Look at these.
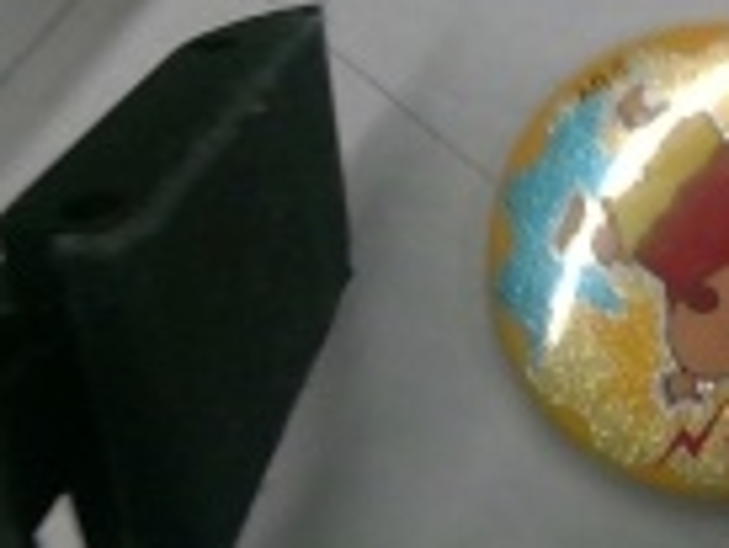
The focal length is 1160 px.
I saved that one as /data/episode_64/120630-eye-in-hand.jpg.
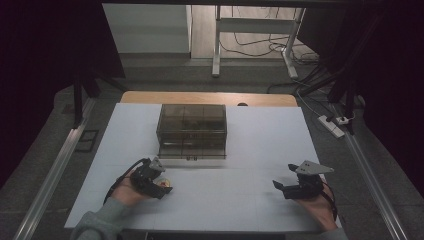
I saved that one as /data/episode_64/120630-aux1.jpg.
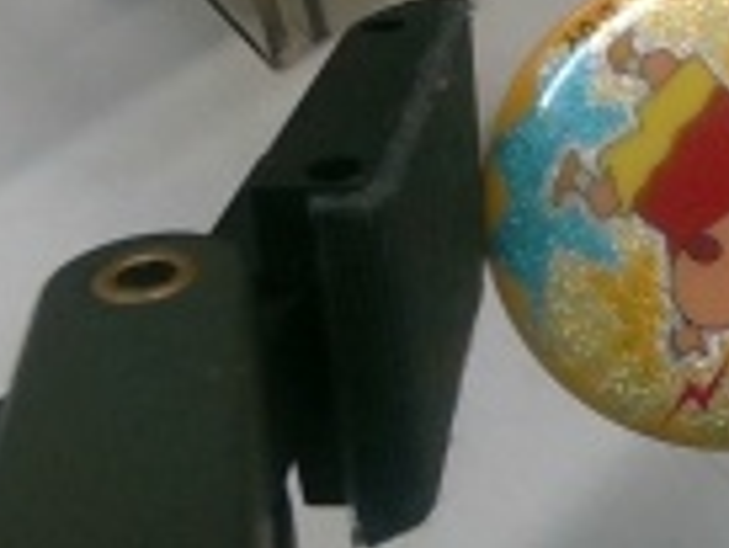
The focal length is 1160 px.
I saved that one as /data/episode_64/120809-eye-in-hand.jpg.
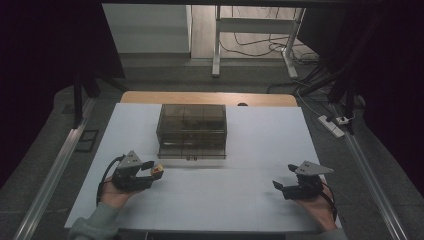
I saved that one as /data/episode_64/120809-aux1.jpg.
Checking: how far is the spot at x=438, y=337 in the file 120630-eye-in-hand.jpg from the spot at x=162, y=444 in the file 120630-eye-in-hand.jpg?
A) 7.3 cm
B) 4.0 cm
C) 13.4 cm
B) 4.0 cm
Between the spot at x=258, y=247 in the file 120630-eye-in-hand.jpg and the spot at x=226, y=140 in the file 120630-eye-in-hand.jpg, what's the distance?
0.9 cm.
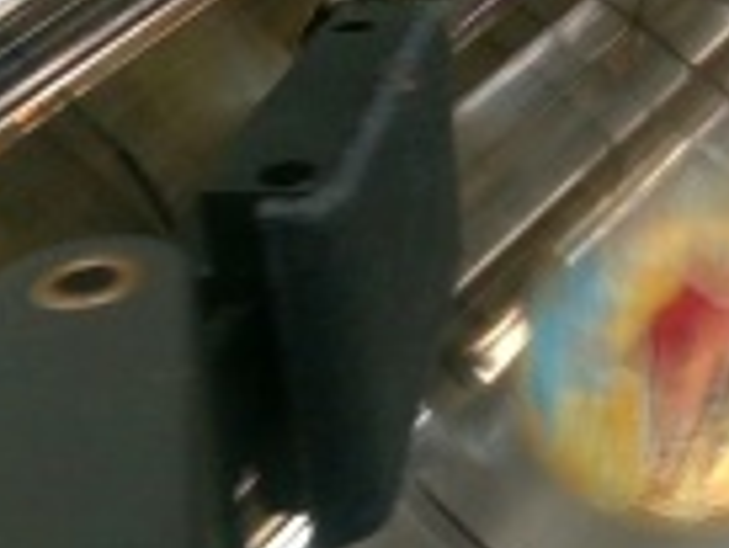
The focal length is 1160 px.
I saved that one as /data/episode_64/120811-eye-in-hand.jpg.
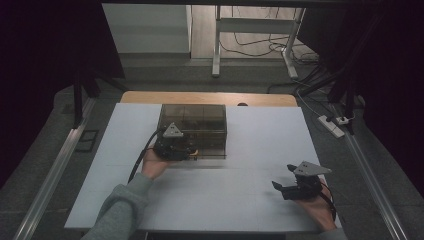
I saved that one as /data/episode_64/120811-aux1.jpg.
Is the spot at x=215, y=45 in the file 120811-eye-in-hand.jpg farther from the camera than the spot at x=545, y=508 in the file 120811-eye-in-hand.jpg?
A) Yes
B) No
B) No
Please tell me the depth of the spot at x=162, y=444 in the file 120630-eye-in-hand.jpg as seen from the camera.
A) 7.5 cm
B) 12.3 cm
A) 7.5 cm
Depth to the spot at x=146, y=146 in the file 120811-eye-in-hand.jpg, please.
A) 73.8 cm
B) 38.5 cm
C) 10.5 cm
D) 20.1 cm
C) 10.5 cm
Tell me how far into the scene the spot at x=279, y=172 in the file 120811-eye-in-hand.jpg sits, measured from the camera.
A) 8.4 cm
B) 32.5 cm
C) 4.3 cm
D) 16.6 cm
A) 8.4 cm
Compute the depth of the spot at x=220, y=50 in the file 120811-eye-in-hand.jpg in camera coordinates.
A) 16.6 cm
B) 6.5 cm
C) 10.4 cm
C) 10.4 cm
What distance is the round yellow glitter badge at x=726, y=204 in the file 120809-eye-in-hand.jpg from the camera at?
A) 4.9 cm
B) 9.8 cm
B) 9.8 cm
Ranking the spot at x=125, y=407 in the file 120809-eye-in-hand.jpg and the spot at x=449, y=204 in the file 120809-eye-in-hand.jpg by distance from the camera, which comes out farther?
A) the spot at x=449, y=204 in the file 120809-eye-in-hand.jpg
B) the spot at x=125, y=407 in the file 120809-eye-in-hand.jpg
A) the spot at x=449, y=204 in the file 120809-eye-in-hand.jpg
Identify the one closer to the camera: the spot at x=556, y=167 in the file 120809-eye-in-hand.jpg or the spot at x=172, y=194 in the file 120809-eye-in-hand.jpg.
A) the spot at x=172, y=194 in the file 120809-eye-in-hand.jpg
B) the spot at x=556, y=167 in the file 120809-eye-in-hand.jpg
B) the spot at x=556, y=167 in the file 120809-eye-in-hand.jpg
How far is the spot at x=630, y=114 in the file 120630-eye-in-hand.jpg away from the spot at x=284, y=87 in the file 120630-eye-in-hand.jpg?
3.3 cm.
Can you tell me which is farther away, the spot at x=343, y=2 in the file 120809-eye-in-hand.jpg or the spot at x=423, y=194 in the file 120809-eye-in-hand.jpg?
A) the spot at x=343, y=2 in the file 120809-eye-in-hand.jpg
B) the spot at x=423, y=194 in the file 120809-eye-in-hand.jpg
A) the spot at x=343, y=2 in the file 120809-eye-in-hand.jpg
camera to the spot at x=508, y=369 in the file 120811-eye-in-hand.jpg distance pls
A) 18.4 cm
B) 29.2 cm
A) 18.4 cm
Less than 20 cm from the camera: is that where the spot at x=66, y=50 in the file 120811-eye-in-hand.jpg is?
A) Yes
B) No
A) Yes
